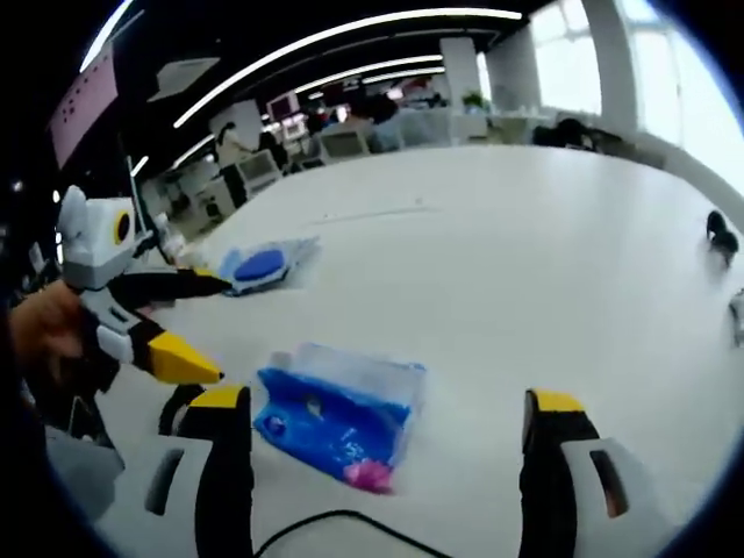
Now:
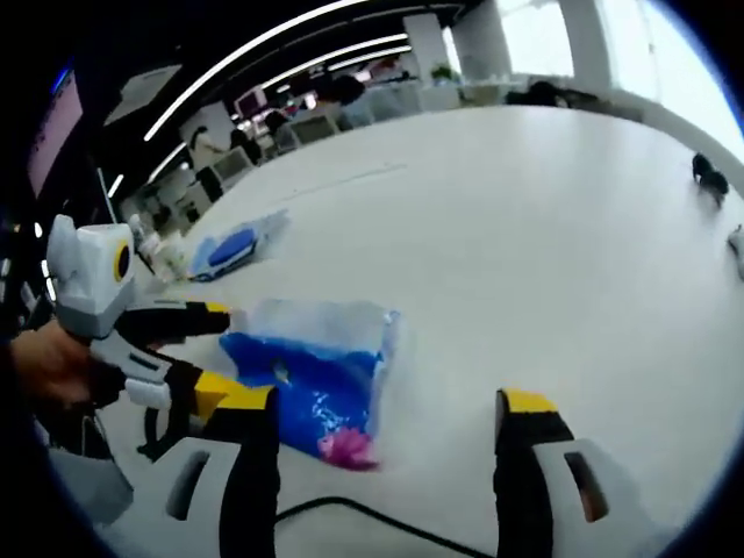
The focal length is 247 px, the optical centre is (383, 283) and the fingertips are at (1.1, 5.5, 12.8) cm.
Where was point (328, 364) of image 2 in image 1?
[363, 408]
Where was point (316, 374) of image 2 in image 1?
[348, 413]
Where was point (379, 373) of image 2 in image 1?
[408, 423]
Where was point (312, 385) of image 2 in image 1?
[342, 421]
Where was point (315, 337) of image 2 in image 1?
[351, 383]
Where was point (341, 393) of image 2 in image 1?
[368, 431]
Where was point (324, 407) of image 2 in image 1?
[353, 441]
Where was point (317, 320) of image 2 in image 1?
[354, 369]
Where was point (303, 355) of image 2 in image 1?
[339, 397]
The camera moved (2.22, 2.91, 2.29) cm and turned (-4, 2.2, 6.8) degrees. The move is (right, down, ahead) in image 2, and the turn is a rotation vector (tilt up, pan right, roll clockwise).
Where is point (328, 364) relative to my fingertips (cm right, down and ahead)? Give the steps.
Match in image 1: (363, 408)
Lens distortion: small
With the camera's turn undone = (363, 408) rotated by (4, -2.2, -6.8) degrees = (368, 389)
Shift in x = 368 - 328 = 40 px
Pixels from centre = 368 - 383 = -15 px
Depth = (focal length × move right - pixels from centre × move ahead) / shift = (247 × 2.22 - (-15) × 2.29) / 40 = (548.34 - (-34.35)) / 40 = 582.69 / 40 = 14.6 cm
Right of the camera ≈ -3.4 cm
Down from the camera ≈ 5.1 cm
From the fingertips = (right, down, depth) - fingertips = (-3.4, 5.1, 14.6) - (1.1, 5.5, 12.8) = (-4.5, -0.4, 1.8) cm
Between the fingers? no
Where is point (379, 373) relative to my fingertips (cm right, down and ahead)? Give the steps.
Match in image 1: (408, 423)
Lens distortion: too large to triangulate
Estimated depth ≈ 13.0 cm
Right of the camera ≈ -0.2 cm
Down from the camera ≈ 5.0 cm
From the fingertips = (right, down, depth) - fingertips = (-0.2, 5.0, 13.0) - (1.1, 5.5, 12.8) = (-1.3, -0.5, 0.2) cm
Between the fingers? yes
